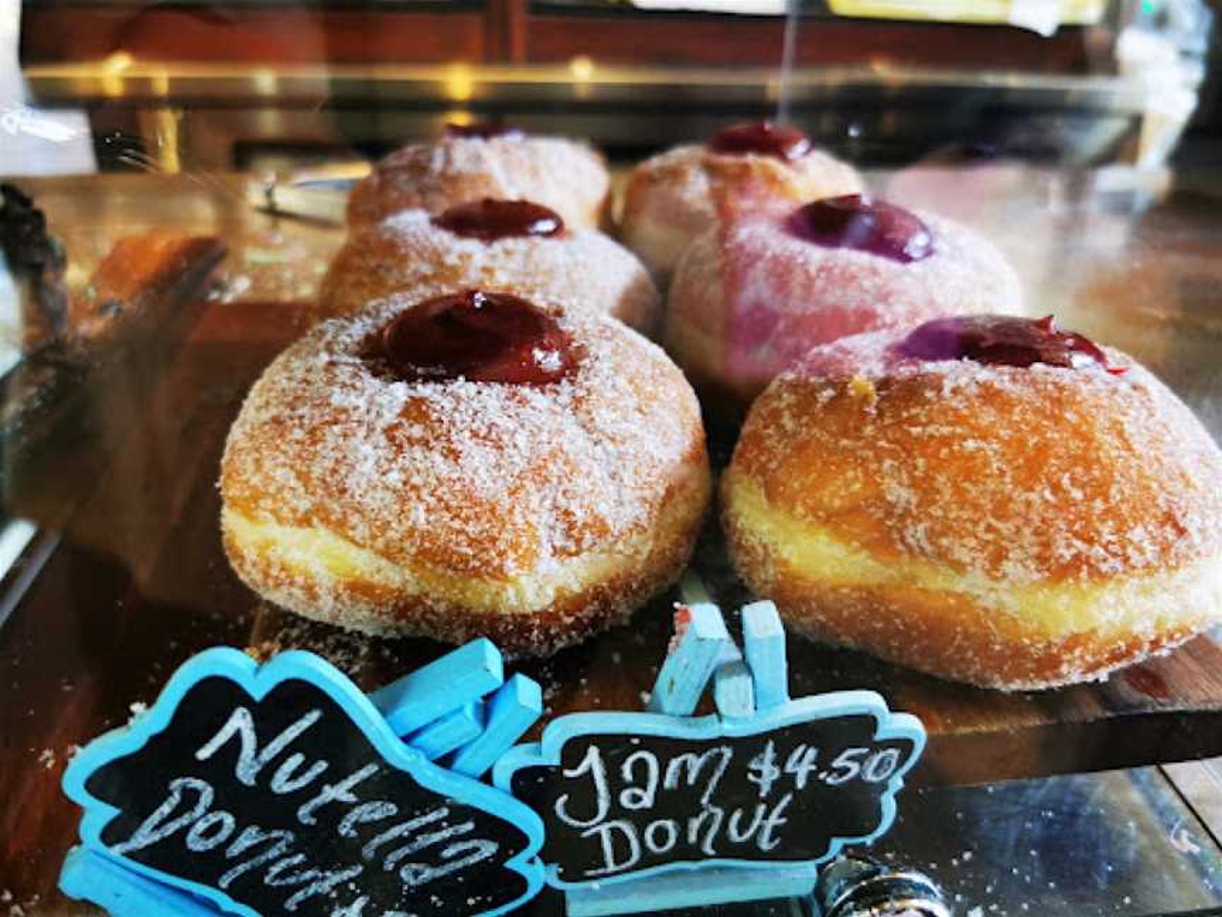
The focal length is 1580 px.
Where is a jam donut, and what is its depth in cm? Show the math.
Position in the image: (467, 473)
Endpoints: (221, 477), (705, 464)
Size in the image = √((705 - 221)² + (477 - 464)²) = 484 px
True size ≈ 9.2 cm
Depth = focal length × true size / size in the image = 1580 × 9.2 / 484 = 30.0 cm
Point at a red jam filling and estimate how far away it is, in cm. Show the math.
Position in the image: (1004, 341)
Endpoints: (900, 341), (1126, 367)
Size in the image = √((1126 - 900)² + (367 - 341)²) = 227 px
True size ≈ 4.5 cm
Depth = focal length × true size / size in the image = 1580 × 4.5 / 227 = 31.3 cm
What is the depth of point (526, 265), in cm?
38.9
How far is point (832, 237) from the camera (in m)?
0.387
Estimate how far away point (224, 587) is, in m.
0.322
